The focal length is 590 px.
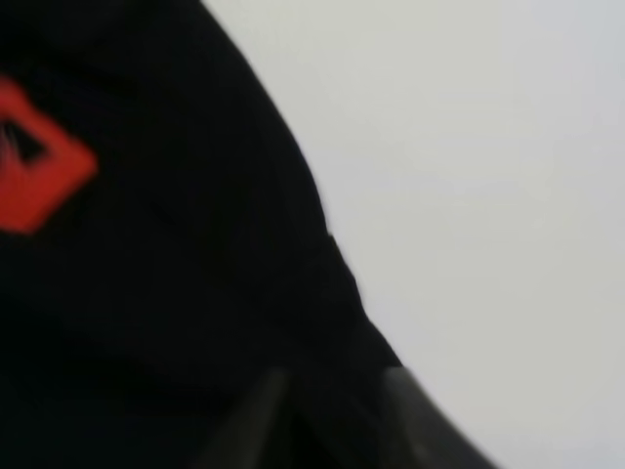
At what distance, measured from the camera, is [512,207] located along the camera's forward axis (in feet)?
0.859

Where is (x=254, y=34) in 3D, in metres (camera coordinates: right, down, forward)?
(-0.021, -0.071, 0.212)

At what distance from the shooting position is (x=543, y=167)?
0.267 meters

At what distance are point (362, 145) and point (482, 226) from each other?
0.066 m

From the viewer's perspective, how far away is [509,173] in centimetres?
26.0

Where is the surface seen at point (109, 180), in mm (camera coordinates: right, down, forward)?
(-67, -18, 196)

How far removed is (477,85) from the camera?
25.1cm

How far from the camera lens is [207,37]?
20.5 cm

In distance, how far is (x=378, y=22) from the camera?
0.233 m

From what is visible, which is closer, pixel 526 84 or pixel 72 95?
pixel 72 95

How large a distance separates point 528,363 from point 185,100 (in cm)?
18.6

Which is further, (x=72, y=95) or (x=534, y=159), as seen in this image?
(x=534, y=159)

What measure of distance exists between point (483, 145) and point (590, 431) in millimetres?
147

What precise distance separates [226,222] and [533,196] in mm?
141

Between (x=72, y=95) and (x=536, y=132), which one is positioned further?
(x=536, y=132)

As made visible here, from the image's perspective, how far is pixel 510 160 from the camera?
26.0 cm

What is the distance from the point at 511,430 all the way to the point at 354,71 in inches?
6.70

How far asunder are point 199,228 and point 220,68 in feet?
0.183

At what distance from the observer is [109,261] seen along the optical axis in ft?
0.641

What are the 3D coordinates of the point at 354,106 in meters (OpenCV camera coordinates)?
(0.016, -0.050, 0.230)

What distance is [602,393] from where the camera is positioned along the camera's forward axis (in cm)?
28.7
